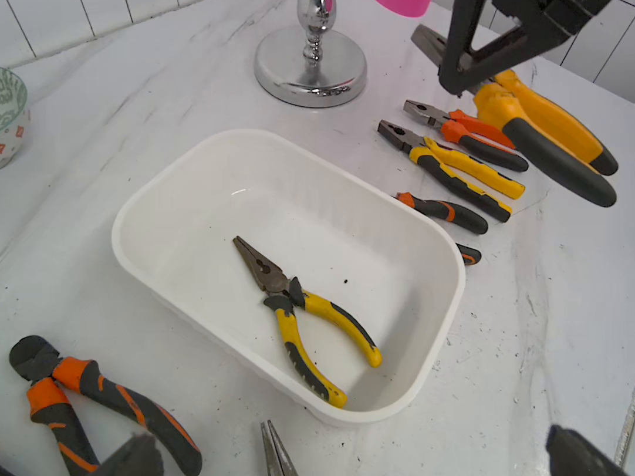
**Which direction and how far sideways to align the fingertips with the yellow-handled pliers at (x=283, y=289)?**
left by 0.048 m

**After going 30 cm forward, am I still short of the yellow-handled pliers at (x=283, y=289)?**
nope

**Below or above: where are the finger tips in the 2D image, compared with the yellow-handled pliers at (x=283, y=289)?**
below

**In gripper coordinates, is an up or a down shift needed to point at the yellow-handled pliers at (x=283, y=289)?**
down

